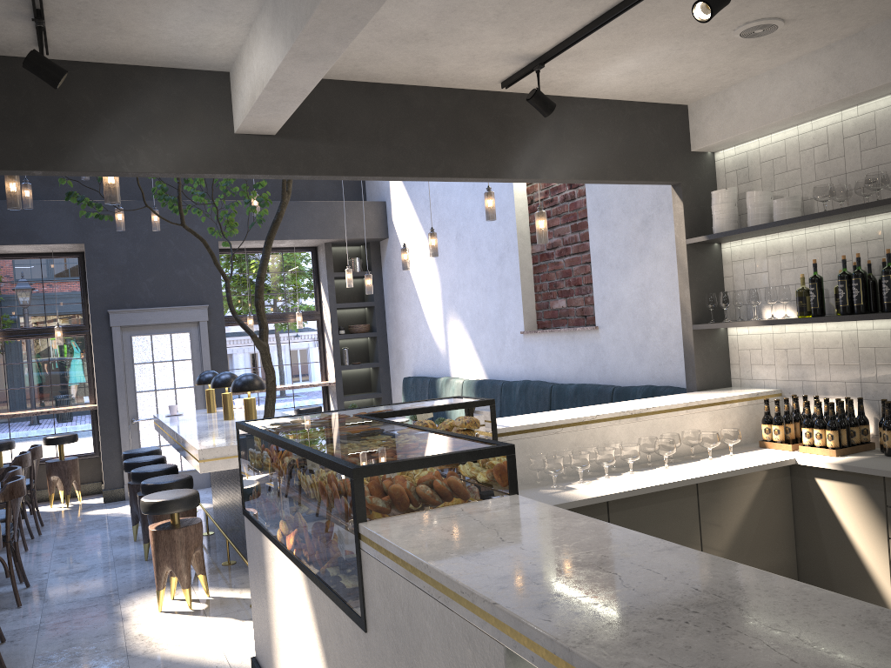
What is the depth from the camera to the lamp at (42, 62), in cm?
298.3
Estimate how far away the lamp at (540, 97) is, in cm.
393.8
